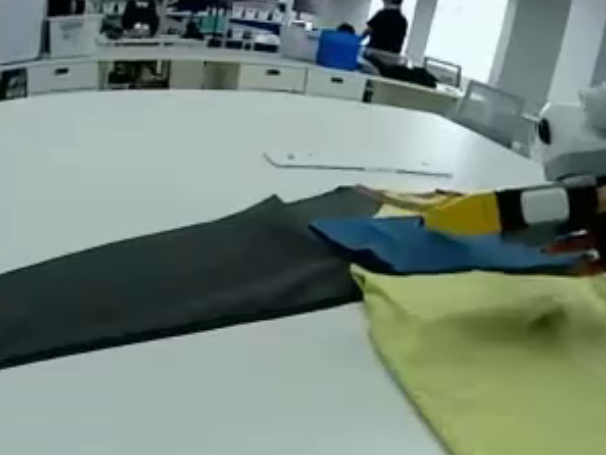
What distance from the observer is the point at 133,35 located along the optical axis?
479.6cm

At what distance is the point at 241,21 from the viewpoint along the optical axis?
5.58 metres

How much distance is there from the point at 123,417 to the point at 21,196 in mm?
307

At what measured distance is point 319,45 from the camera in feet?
8.77

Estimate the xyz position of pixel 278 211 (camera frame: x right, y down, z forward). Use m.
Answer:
(-0.022, -0.015, 0.383)

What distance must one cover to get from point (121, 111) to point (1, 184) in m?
0.38

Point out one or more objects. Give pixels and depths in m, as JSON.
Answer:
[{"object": "blue sleeve", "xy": [441, 245], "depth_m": 0.373}, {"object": "dark grey sleeve", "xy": [105, 288], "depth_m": 0.252}]

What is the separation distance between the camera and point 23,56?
176.5 cm

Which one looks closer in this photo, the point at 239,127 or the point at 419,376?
the point at 419,376

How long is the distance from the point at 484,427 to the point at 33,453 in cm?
22.0

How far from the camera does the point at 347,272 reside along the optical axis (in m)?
0.31

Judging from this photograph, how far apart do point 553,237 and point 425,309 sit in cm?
11.7

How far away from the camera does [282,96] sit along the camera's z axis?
1050 millimetres

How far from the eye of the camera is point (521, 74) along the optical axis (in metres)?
3.96

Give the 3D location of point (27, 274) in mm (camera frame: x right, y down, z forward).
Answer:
(-192, 24, 254)

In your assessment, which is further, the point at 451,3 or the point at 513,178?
the point at 451,3

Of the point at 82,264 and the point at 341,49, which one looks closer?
the point at 82,264

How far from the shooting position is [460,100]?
288.9cm
